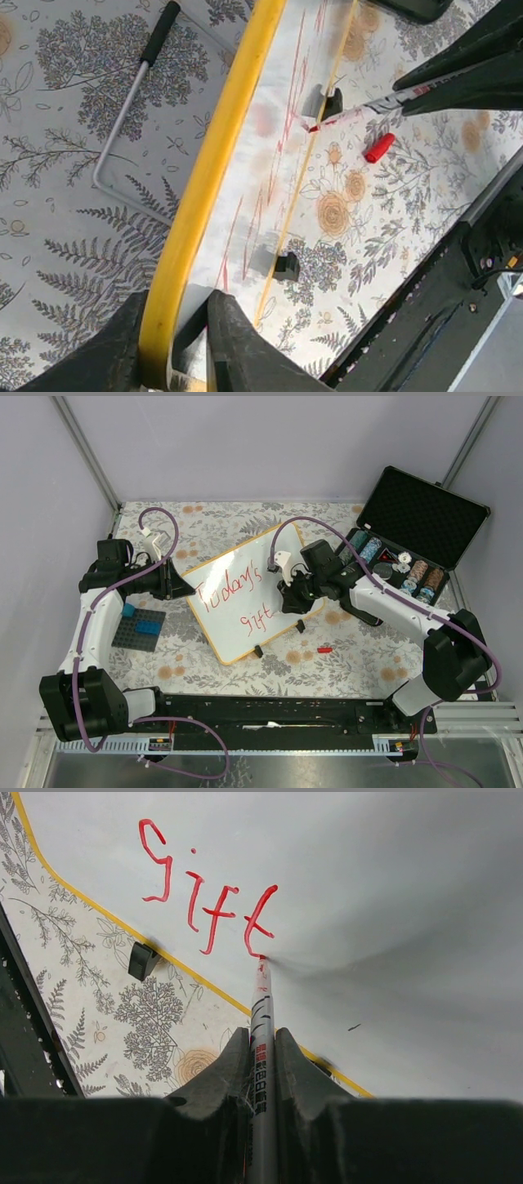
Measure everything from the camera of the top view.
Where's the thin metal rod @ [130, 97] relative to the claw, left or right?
left
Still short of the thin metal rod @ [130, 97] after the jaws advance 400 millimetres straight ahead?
no
